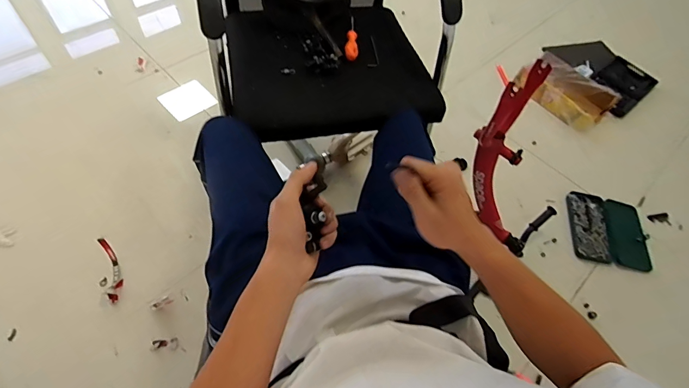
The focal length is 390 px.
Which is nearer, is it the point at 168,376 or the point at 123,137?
the point at 168,376

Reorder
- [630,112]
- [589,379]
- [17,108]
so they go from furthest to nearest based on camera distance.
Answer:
[630,112] → [17,108] → [589,379]

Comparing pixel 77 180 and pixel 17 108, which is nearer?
pixel 77 180

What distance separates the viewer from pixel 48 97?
1404 mm

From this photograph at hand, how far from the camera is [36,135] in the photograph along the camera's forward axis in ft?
4.266

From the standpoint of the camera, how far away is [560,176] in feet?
4.598

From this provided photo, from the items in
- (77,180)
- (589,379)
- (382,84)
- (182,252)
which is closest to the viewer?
(589,379)

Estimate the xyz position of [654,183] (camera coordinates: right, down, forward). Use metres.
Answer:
(1.247, -0.043, 1.571)

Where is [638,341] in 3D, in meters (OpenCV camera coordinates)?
(0.815, 0.409, 1.083)

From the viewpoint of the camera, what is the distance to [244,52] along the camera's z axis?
94.9 cm

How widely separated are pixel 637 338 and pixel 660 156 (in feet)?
2.893

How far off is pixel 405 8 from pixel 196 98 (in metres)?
1.087

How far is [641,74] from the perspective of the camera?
5.506 ft

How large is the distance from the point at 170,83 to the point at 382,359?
4.694 ft

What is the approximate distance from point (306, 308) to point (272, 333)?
0.075 m

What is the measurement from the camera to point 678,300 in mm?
1153

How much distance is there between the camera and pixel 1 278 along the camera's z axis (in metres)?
1.021

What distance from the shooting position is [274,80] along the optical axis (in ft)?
2.942

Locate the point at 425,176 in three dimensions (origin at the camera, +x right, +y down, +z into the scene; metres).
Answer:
(0.076, -0.017, 0.366)

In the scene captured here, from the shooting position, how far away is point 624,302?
1132 mm

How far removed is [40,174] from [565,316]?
1.447 m

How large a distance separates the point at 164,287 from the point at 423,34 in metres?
1.632

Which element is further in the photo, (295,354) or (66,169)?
(66,169)
